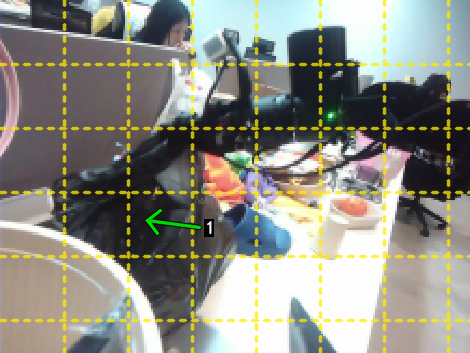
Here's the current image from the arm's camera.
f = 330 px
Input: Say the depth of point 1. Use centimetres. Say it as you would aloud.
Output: Forty-two centimetres.
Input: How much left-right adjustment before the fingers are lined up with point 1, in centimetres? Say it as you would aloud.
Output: Left eleven centimetres.
